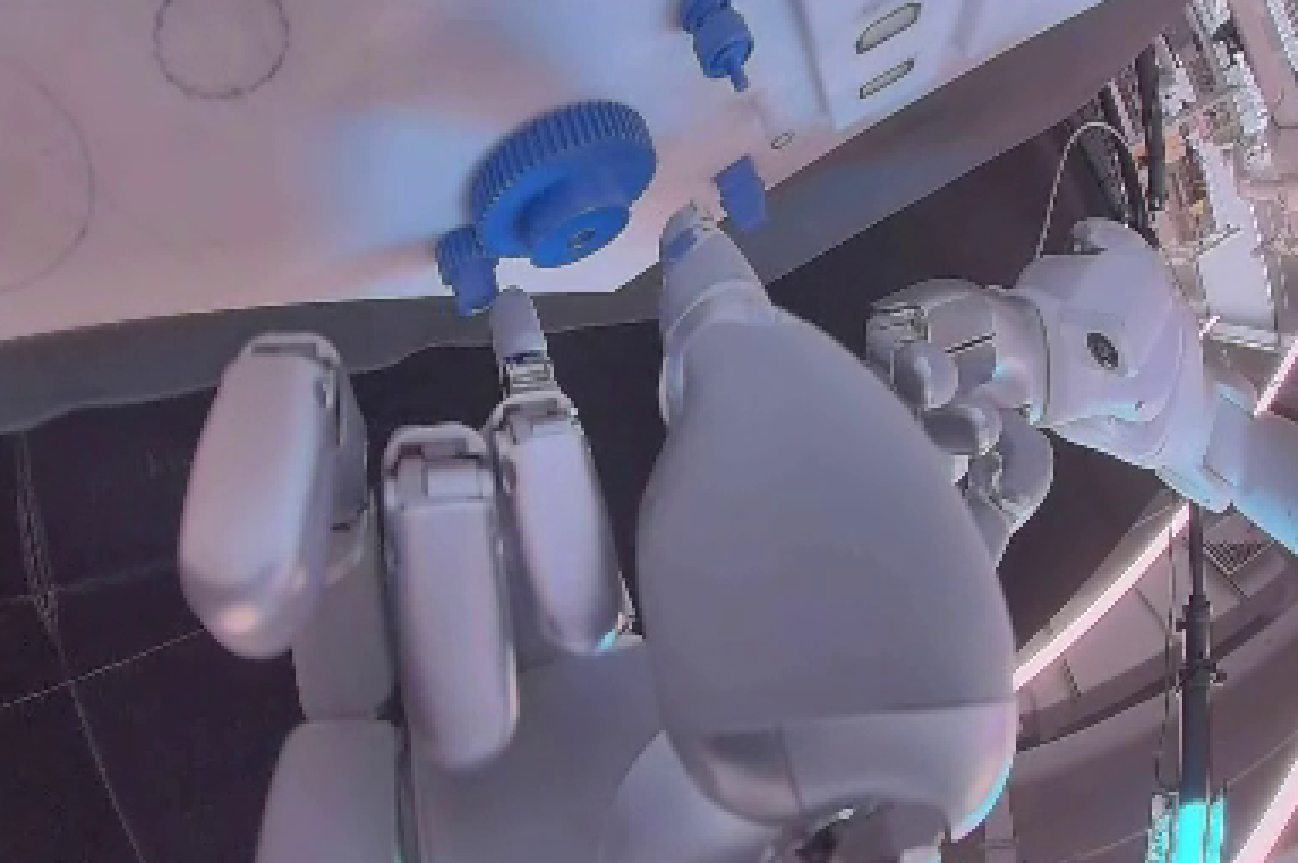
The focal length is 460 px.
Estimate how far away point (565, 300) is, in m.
0.294
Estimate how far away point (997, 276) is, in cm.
54.0
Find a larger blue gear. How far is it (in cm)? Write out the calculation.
Position in the image: (562, 188)
Edge pixels: (477, 225), (654, 146)
Size in pixels = sqrt((654 - 477)^2 + (225 - 146)^2) = 194 px
Physical size ≈ 5.7 cm
Depth = focal length * physical size / size in pixels = 460 * 5.7 / 194 = 13.5 cm
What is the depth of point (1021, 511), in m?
0.168
